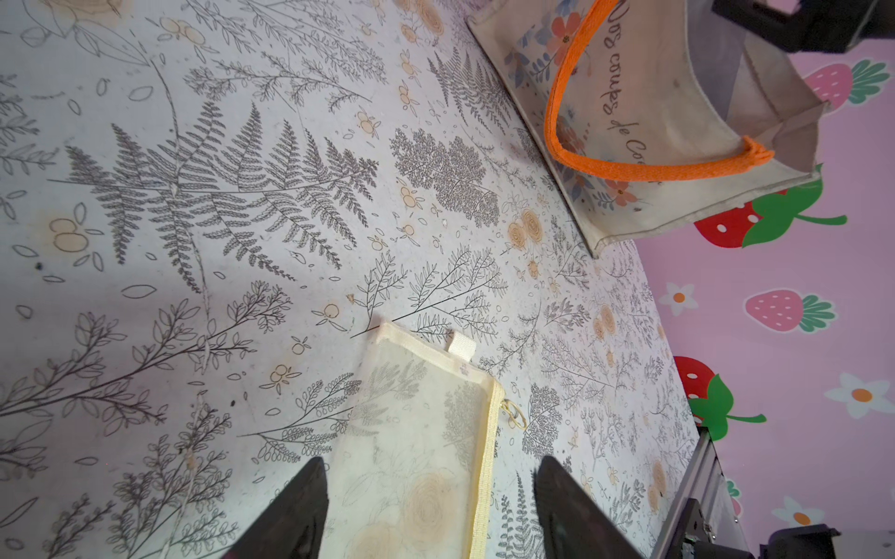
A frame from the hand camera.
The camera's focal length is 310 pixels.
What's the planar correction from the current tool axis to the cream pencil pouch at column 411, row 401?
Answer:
Go 1.6 cm to the left and 6.0 cm down.
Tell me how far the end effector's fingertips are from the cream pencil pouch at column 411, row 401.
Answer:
Something like 10.5 cm.
